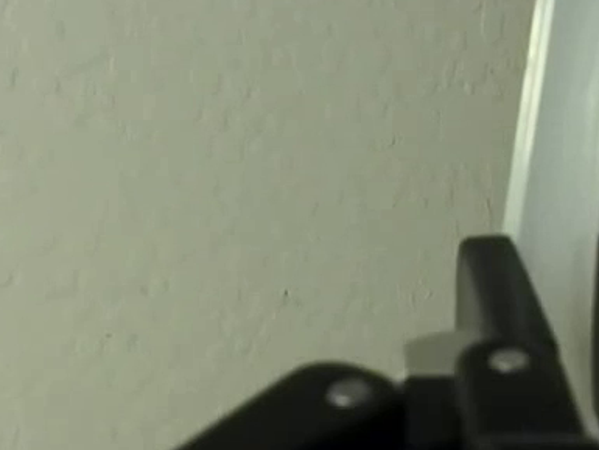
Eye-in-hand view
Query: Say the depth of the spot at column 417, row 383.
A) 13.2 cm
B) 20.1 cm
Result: A
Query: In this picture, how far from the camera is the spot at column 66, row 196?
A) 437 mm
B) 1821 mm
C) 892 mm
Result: A
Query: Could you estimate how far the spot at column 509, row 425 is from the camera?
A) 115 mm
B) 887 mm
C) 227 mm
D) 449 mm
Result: A
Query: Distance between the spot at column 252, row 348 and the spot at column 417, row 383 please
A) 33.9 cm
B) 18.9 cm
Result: A
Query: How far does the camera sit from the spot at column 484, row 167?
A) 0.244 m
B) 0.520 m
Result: B
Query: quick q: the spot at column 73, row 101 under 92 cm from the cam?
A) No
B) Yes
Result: B
